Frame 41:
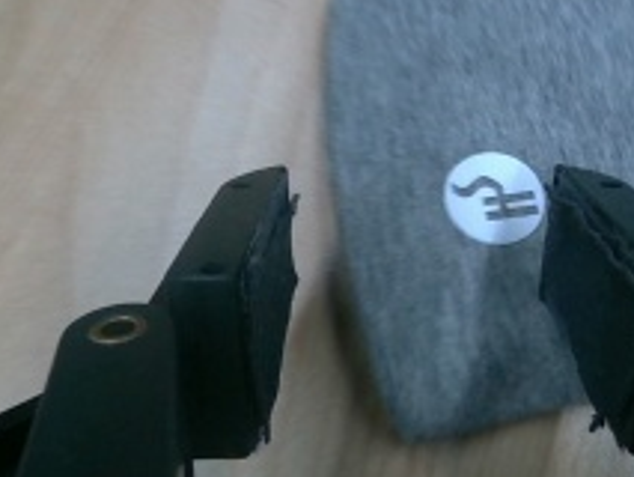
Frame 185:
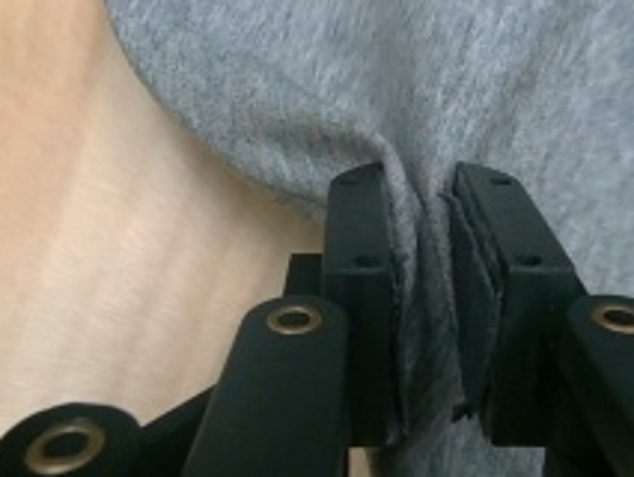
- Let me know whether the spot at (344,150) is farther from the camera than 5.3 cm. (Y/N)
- Y
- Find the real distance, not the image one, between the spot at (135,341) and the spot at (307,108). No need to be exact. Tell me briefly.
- approx 5 cm
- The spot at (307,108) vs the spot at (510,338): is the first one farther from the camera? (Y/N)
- Y
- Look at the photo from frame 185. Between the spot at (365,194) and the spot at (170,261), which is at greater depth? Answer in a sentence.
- The spot at (170,261) is further away.
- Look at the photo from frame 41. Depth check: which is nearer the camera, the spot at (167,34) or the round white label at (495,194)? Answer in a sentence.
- The round white label at (495,194) is the nearer one.
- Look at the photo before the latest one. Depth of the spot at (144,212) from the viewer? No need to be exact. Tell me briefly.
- 13 cm from the camera.
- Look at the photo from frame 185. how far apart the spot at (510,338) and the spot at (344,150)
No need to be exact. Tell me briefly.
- About 5 cm apart.
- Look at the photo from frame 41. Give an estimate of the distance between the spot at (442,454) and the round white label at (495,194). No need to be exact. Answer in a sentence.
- I'd say 4 cm.
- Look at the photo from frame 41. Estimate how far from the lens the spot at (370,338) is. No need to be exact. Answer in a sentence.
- I'd estimate 11 cm.
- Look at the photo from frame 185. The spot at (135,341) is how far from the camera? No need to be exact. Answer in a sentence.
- The spot at (135,341) sits about 12 cm away.
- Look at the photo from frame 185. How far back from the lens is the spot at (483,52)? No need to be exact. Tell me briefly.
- 12 cm.
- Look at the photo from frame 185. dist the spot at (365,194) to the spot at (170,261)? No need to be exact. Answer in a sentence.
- That's roughly 5 cm.
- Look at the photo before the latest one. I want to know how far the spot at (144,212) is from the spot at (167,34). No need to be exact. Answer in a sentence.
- It's about 4 cm.
